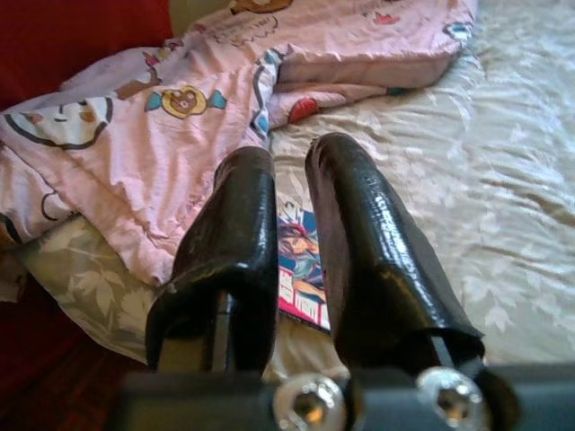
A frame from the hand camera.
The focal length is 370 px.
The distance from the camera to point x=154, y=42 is 81.5cm.
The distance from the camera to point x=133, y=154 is 52.7cm.
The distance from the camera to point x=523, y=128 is 58.2cm.
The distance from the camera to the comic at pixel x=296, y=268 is 43.2cm.
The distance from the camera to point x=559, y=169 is 51.9cm.
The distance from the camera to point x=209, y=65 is 73.2cm.
